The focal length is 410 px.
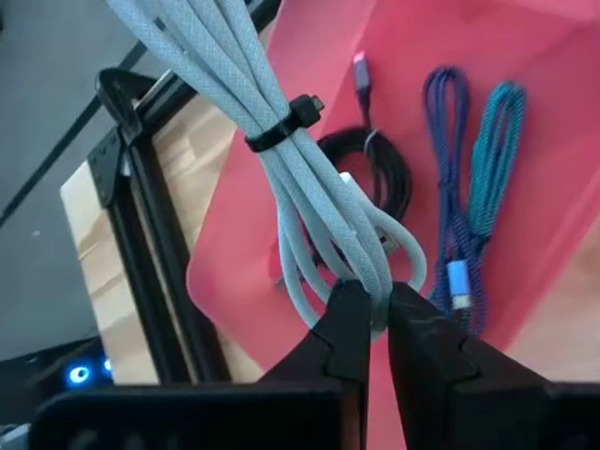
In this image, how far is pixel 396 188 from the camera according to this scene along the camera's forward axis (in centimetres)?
24.0

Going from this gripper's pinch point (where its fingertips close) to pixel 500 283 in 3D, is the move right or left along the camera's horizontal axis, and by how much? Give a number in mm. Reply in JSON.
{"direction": "right", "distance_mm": 94}

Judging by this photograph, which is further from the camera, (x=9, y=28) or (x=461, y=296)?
(x=9, y=28)

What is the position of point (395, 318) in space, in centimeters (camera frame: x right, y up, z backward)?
(2.0, -1.9, -8.3)

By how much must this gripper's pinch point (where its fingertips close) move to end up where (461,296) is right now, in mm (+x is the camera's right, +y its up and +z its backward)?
(66, -19, -103)

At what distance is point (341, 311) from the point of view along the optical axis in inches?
3.29

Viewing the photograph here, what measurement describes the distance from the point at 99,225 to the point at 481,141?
0.405m

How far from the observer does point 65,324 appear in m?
2.244

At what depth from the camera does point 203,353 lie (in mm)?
354

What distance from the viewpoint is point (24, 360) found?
1494 mm

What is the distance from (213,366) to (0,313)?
305.4 cm

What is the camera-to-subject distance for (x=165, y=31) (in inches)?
3.33

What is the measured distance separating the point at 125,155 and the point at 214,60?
35.3cm

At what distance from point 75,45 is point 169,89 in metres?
2.098

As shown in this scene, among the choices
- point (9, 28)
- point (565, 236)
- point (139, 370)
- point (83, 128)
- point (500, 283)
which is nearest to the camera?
point (565, 236)

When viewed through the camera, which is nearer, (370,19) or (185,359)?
(370,19)

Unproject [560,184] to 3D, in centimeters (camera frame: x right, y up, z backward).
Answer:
(13.8, 2.2, -20.2)

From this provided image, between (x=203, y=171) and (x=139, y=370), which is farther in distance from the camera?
(x=139, y=370)

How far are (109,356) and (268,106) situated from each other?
0.455 meters

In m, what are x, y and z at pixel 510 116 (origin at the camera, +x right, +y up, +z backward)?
(0.113, 0.058, -0.207)

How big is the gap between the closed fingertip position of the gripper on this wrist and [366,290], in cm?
1.4

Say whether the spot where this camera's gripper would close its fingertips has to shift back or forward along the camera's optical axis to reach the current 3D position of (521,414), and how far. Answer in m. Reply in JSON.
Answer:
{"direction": "back", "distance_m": 0.071}

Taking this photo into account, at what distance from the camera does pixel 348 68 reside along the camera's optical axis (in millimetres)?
271

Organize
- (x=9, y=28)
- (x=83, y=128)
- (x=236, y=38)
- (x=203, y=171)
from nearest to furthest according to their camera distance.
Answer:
(x=236, y=38) < (x=203, y=171) < (x=83, y=128) < (x=9, y=28)

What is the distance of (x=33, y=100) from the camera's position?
2.360 metres

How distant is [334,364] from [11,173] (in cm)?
303.7

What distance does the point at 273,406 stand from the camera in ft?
0.116
